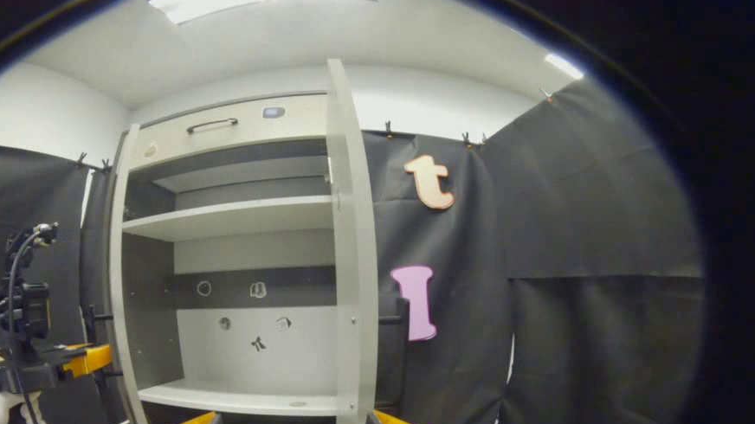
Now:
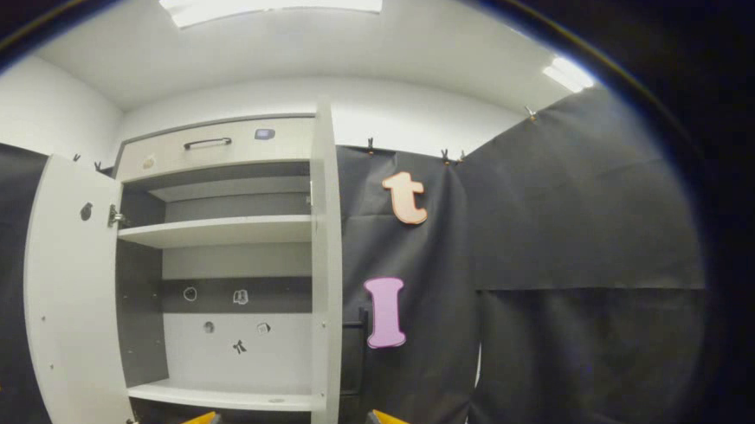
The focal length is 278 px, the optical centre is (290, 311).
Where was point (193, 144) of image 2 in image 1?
[196, 128]
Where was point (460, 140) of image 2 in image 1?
[479, 124]
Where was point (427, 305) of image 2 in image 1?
[457, 295]
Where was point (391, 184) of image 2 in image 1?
[414, 168]
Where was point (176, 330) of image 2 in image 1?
[190, 327]
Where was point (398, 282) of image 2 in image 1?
[427, 271]
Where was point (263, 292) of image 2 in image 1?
[282, 284]
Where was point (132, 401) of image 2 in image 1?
[144, 405]
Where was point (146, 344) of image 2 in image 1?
[158, 344]
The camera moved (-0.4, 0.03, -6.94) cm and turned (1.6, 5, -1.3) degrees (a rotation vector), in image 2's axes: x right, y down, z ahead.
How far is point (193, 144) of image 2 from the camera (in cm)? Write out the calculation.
In image 1: (196, 128)
Lens distortion: too large to triangulate
Estimated depth ~ 52.9 cm
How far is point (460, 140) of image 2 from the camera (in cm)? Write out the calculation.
In image 1: (479, 124)
Lens distortion: too large to triangulate
Estimated depth ~ 105.5 cm
